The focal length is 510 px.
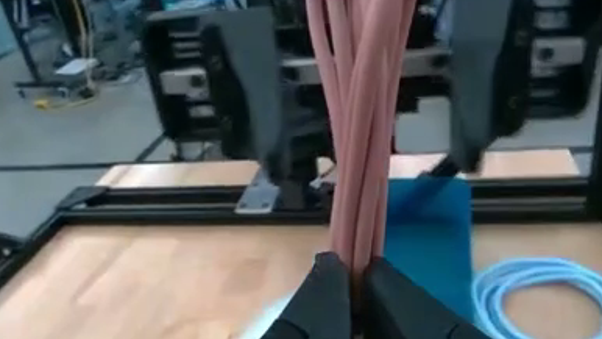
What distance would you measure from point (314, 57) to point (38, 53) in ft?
17.345

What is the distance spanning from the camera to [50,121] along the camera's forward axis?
12.914 feet

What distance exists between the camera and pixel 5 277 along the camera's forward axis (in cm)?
64.8

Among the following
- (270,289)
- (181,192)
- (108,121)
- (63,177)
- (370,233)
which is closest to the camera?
(370,233)

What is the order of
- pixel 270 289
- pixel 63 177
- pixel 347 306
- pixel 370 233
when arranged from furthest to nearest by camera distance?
pixel 63 177 > pixel 270 289 > pixel 370 233 > pixel 347 306

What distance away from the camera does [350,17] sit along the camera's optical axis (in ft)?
0.347

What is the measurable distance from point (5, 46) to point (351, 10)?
5773 millimetres

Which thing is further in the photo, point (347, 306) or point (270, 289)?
point (270, 289)

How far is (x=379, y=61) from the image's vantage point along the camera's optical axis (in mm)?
98

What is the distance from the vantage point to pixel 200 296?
1.860ft

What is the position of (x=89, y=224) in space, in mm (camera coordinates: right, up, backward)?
(-313, -81, -743)

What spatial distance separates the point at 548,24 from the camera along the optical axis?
0.672ft

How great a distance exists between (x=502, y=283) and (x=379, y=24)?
46.2cm

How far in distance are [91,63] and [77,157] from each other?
144.7 centimetres

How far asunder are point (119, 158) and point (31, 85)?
6.159 ft

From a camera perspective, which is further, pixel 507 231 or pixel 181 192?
pixel 181 192

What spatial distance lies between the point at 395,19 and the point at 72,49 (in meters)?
4.939

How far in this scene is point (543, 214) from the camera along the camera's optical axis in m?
0.585

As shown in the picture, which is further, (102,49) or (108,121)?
(102,49)

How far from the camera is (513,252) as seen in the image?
548mm

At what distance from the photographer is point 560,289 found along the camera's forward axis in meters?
0.489

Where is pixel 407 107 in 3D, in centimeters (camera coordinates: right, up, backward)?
(4.8, 2.8, -23.0)

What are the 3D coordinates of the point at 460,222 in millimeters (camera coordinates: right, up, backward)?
(180, -60, -566)
